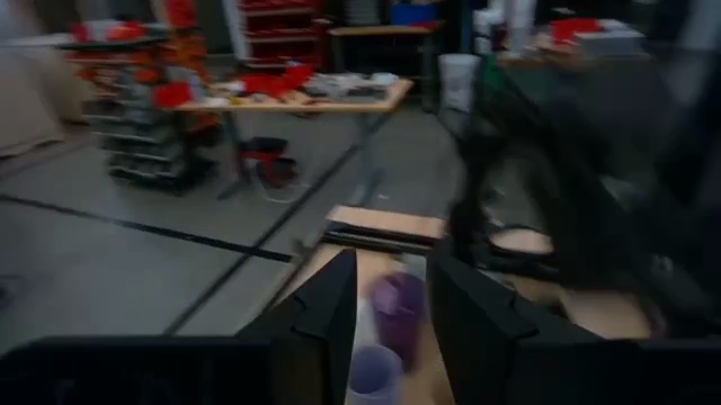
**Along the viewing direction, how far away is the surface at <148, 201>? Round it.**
331 cm

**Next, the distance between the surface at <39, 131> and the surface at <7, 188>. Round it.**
158 cm

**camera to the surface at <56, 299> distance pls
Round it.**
224 cm

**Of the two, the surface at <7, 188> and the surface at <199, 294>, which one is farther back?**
the surface at <7, 188>

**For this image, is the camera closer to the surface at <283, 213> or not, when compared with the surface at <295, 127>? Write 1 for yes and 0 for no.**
1

